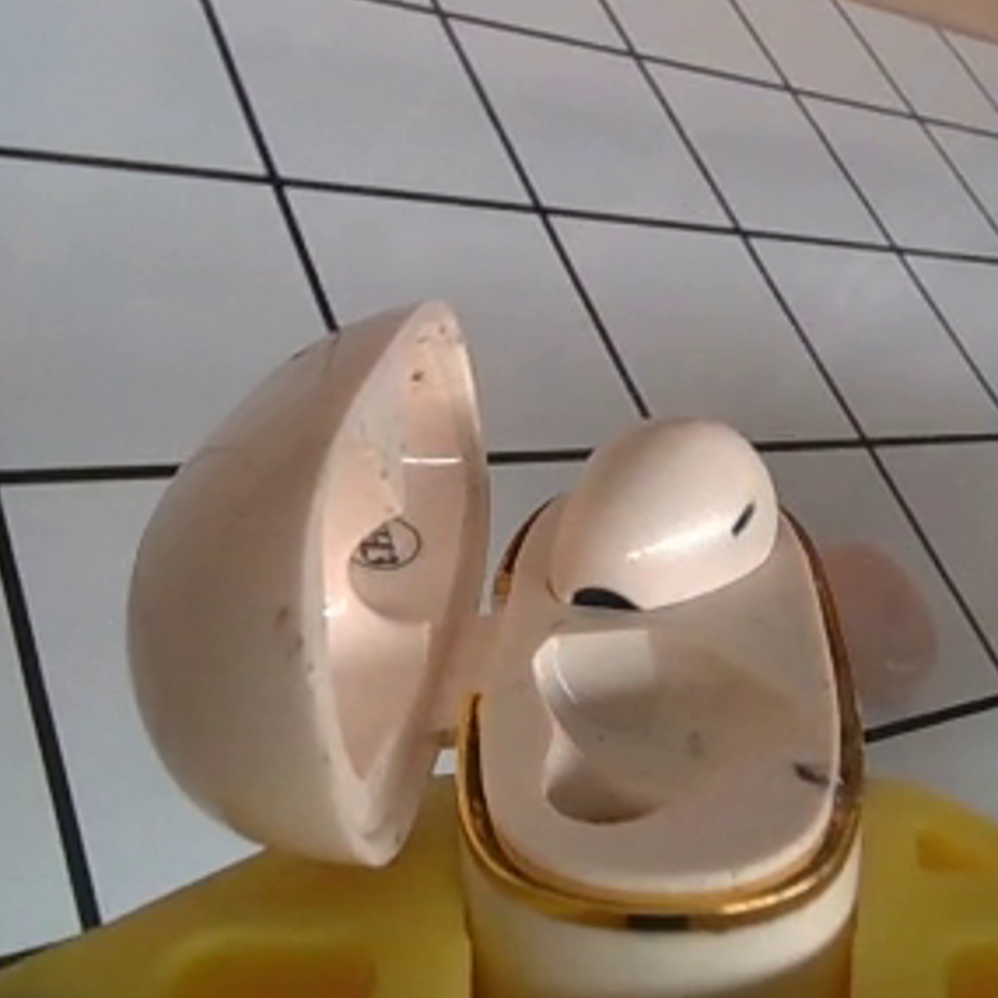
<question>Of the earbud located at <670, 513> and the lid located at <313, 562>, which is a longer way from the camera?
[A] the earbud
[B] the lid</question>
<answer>A</answer>
